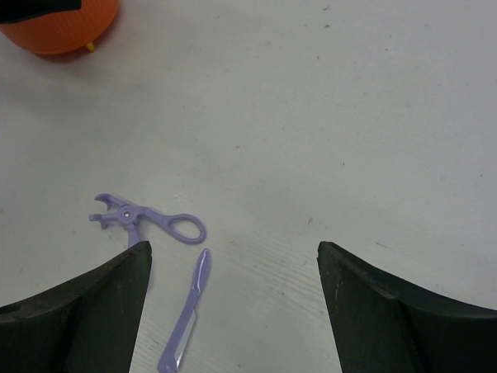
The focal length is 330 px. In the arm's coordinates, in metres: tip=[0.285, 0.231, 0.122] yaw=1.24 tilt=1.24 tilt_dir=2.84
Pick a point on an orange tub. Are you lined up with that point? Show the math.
Orange tub: at (55, 33)
Spot straight below the gripper: (251, 289)
Error right in the image ≈ -0.197 m
Error up in the image ≈ 0.263 m
Image right, in the arm's axes = (cos(yaw), sin(yaw)) = (cos(1.24), sin(1.24)) = (0.325, 0.946)
Image up, in the arm's axes = (-sin(yaw), cos(yaw)) = (-0.946, 0.325)
Move = error right · image right + error up · image up = -0.197 · (0.325, 0.946) + 0.263 · (-0.946, 0.325) = (-0.313, -0.101) m
New position = tip + move = (0.285, 0.231) + (-0.313, -0.101) = (-0.028, 0.130) m
Length of the move = √((-0.313)² + (-0.101)²) = 0.329 m
Lined up (within 0.02 m)? 0.329 ≥ 0.02, so no
